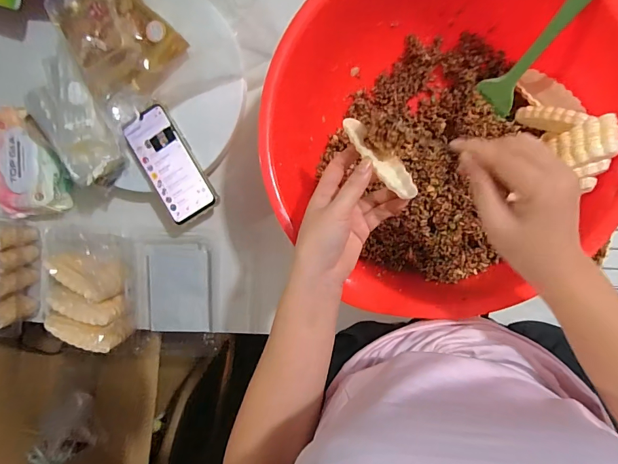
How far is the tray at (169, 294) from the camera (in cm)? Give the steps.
Edges: (161, 235), (164, 353)
Physical span ≈ 19.0 cm
Span in pixels = √((164 − 161)² + (353 − 235)²) = 118 px
Focal length ≈ 400 px
Depth = focal length × physical span ÷ span in pixels = 400 × 19.0 ÷ 118 = 64.4 cm
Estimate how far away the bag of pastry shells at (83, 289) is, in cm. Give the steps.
Edges: (87, 229), (87, 351)
Physical span ≈ 19.1 cm
Span in pixels = 351 − 229 = 122 px
Depth = focal length × physical span ÷ span in pixels = 400 × 19.1 ÷ 122 = 62.6 cm
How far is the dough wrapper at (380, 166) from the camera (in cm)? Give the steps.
Edges: (343, 119), (414, 197)
Physical span ≈ 10.2 cm
Span in pixels = √((414 − 343)² + (197 − 119)²) = 105 px
Depth = focal length × physical span ÷ span in pixels = 400 × 10.2 ÷ 105 = 38.9 cm
